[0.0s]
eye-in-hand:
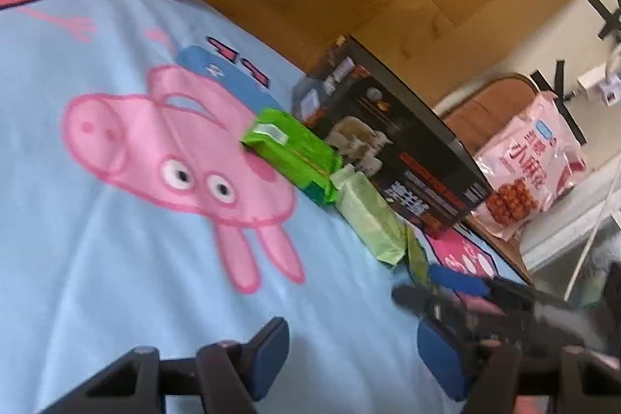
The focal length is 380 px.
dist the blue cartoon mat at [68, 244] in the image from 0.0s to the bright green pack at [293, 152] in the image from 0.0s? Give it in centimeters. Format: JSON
{"estimate_cm": 15.8}
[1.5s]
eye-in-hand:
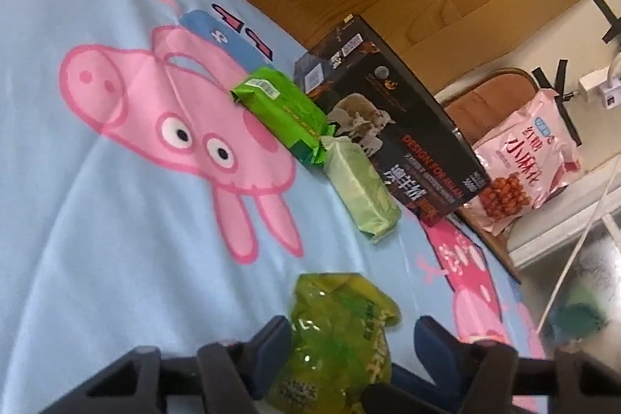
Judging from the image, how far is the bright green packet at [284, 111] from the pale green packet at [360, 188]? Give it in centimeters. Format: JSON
{"estimate_cm": 7.0}
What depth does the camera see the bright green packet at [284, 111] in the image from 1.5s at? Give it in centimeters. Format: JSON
{"estimate_cm": 22.3}
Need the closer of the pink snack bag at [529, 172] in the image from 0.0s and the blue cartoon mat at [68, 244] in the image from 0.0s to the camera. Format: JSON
{"estimate": "blue cartoon mat"}
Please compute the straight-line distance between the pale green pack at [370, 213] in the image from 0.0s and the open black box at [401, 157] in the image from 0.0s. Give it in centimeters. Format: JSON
{"estimate_cm": 7.7}
